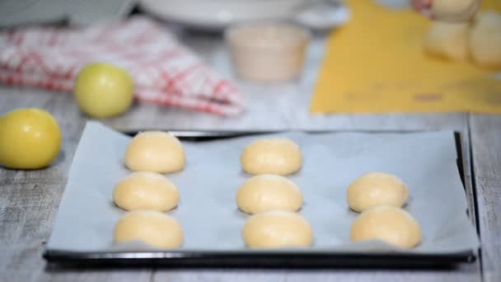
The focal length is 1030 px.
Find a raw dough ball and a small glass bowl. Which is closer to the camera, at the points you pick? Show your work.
Raw dough ball: pixel (386, 227), depth ≈ 99.0 cm
Small glass bowl: pixel (268, 49), depth ≈ 147.7 cm
Compare the depths: 99.0 < 147.7
Closer: raw dough ball
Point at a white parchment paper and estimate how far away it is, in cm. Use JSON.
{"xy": [314, 181], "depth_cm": 114.7}
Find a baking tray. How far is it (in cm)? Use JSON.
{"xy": [260, 256], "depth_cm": 94.0}
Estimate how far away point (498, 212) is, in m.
1.068
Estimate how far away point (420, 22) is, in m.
1.770
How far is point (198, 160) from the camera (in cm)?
119.5
